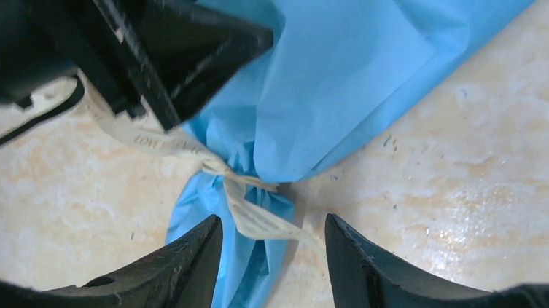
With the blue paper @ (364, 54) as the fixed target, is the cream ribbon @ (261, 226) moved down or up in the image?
up
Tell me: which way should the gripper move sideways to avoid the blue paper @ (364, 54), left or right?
left
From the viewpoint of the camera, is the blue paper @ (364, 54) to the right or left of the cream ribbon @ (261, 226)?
right
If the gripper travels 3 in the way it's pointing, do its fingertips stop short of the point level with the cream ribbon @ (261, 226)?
no
